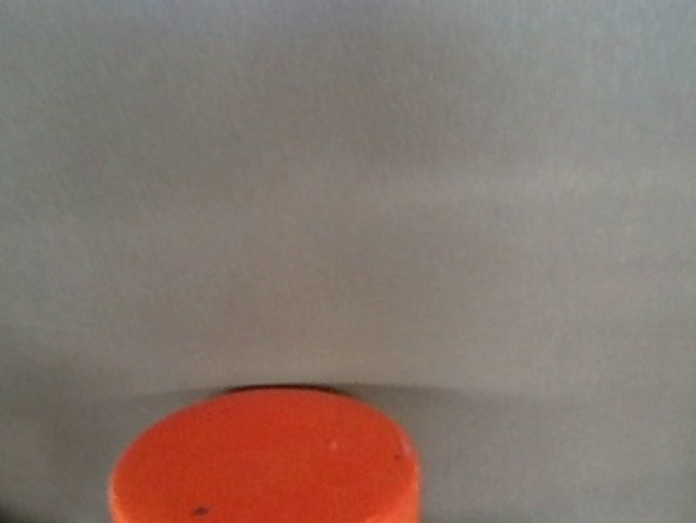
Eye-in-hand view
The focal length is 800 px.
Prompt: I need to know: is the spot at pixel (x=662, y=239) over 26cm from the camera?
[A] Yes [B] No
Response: B

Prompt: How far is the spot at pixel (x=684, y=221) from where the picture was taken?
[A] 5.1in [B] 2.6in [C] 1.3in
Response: A

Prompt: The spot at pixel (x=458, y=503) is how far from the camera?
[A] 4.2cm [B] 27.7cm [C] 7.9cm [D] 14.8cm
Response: D

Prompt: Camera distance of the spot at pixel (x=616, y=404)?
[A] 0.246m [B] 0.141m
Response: B

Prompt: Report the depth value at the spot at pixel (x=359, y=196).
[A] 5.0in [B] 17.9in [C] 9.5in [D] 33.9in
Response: A

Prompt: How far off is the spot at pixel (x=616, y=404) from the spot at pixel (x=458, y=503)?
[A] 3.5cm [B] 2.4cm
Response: A

